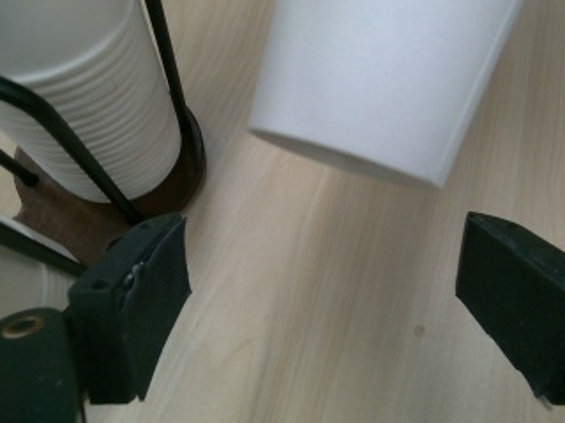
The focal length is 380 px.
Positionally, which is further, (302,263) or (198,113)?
(198,113)

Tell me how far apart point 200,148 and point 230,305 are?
0.095 metres

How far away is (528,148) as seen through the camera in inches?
10.19

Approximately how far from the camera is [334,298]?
0.213 metres

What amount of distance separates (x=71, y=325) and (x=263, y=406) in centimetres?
15.2

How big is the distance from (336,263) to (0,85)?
0.171m

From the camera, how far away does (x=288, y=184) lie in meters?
0.237

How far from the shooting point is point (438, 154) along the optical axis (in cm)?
8.6

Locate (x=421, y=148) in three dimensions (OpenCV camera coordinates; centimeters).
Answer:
(3.1, -1.4, 8.4)

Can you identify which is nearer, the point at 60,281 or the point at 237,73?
the point at 60,281

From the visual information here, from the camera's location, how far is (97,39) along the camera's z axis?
0.128 metres

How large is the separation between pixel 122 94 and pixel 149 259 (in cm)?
9.8

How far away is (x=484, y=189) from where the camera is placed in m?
0.244

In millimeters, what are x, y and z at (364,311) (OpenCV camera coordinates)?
(46, 55, 211)

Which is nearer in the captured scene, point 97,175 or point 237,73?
point 97,175

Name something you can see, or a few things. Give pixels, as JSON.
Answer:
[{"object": "black wire holder", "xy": [52, 115]}]

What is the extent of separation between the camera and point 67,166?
0.572 feet

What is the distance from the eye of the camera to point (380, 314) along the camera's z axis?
211mm
